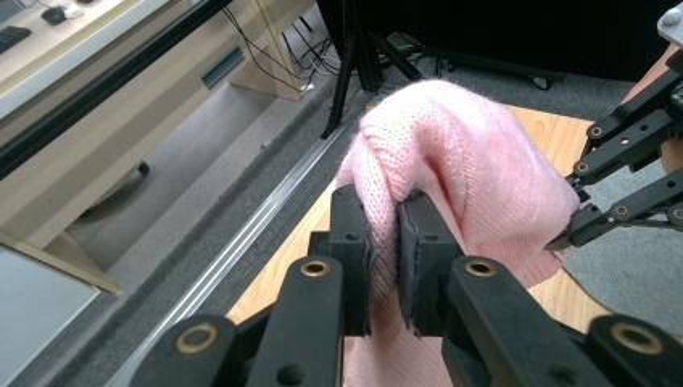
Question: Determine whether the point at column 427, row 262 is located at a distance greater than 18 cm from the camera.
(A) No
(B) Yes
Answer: (A) No

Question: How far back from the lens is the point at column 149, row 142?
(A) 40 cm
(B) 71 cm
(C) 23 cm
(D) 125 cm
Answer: (D) 125 cm

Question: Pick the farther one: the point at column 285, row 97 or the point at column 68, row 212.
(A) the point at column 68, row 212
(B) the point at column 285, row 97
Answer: (B) the point at column 285, row 97

